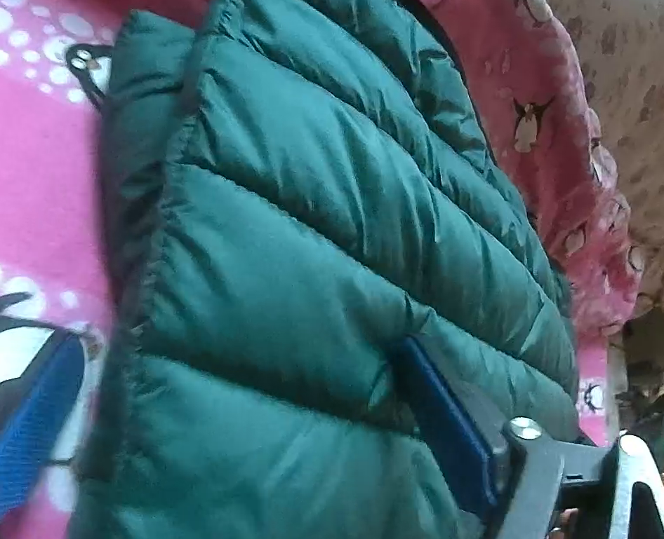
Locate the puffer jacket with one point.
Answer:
(316, 275)

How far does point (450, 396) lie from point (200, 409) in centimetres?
5.7

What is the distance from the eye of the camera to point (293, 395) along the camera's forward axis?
104mm

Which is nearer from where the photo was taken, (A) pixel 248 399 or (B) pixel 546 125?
(A) pixel 248 399

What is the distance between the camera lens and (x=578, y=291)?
21.17 inches

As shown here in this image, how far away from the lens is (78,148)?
131mm

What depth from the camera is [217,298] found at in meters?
0.091

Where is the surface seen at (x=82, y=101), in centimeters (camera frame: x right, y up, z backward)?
(-9.5, 6.5, -13.9)

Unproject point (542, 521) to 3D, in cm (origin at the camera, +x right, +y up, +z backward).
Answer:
(3.7, -4.2, -5.7)

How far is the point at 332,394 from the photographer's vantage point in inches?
4.31

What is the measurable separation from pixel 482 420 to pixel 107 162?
5.29 inches

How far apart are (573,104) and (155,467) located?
15.22 inches

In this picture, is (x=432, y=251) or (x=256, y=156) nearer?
(x=256, y=156)

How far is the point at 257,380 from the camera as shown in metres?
0.099

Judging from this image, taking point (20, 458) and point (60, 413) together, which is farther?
point (60, 413)

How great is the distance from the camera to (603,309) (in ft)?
1.887

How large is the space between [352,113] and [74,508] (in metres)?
0.135

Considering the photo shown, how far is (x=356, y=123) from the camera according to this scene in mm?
119
